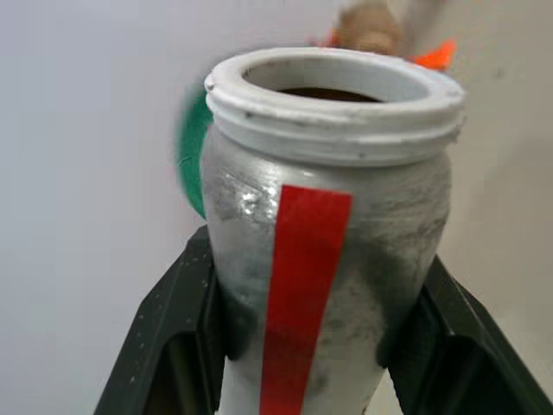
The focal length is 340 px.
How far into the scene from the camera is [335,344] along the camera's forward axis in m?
0.061

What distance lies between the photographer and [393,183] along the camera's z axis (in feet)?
0.178

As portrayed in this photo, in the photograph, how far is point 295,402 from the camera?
2.76 inches

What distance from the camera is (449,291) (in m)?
0.065

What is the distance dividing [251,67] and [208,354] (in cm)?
5.3

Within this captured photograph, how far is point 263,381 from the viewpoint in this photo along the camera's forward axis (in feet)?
0.226

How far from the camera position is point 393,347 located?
70 mm

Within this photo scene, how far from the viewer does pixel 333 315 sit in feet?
0.190

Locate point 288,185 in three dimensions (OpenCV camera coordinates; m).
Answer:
(0.002, -0.003, 0.054)

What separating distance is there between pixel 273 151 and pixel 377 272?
26mm

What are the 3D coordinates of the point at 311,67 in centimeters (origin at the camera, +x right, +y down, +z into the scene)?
(0.7, -2.8, 6.9)

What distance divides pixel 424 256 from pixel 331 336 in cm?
2.2

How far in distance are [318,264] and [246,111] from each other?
0.087 ft

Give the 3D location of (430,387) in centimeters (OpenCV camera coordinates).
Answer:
(2.9, 3.3, 6.2)

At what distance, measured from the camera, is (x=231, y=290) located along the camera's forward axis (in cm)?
6.3

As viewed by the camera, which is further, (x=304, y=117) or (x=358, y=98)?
(x=358, y=98)

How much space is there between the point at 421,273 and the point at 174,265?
47mm

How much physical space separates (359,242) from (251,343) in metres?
0.029

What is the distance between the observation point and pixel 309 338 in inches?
2.38
